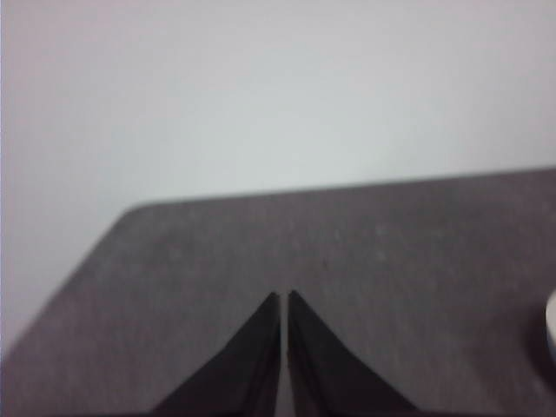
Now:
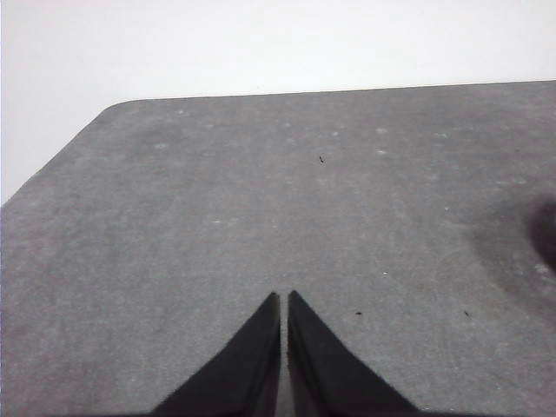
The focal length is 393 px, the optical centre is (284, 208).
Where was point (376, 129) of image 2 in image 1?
[376, 230]
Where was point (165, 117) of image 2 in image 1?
[178, 221]
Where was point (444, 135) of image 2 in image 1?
[439, 234]
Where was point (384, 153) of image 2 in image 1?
[383, 256]
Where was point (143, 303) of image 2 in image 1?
out of view
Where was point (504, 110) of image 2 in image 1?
[494, 205]
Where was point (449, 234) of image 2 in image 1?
[450, 349]
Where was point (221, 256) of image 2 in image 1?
hidden
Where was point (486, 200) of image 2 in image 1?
[483, 309]
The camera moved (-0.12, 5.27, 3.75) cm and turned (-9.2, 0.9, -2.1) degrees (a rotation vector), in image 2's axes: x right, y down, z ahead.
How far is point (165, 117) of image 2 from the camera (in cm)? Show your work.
Match in image 1: (178, 221)
Lens distortion: small
With the camera's turn undone = (178, 221) rotated by (9.2, -0.9, 2.1) degrees = (171, 153)
Shift in y = 153 - 117 = 36 px
Pixels from centre = 153 - 208 = -55 px
Depth = (focal length * move down - pixels from centre * move ahead) / shift = (393 * 5.27 - (-55) * 3.75) / 36 = (2071.11 - (-206.25)) / 36 = 2277.36 / 36 = 63.3 cm
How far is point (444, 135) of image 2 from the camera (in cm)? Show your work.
Match in image 1: (439, 234)
Lens distortion: small
With the camera's turn undone = (439, 234) rotated by (9.2, -0.9, 2.1) degrees = (432, 176)
Shift in y = 176 - 135 = 41 px
Pixels from centre = 176 - 208 = -32 px
Depth = (focal length * move down - pixels from centre * move ahead) / shift = (393 * 5.27 - (-32) * 3.75) / 41 = (2071.11 - (-120)) / 41 = 2191.11 / 41 = 53.4 cm
